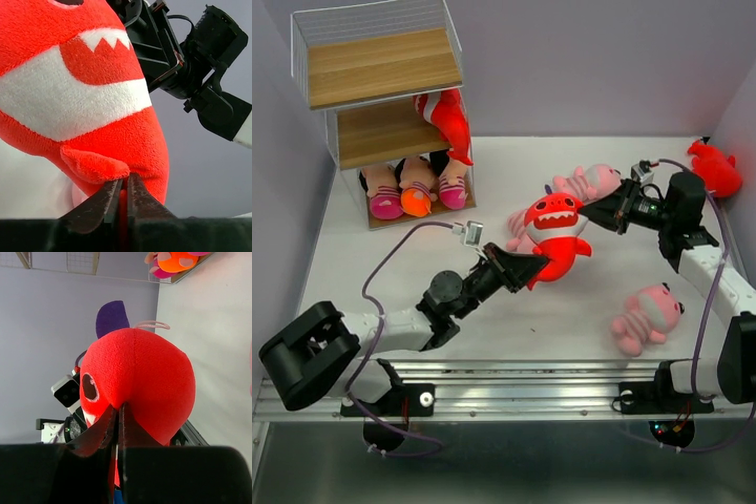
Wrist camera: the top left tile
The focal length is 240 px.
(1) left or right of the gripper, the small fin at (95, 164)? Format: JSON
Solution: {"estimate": "left"}
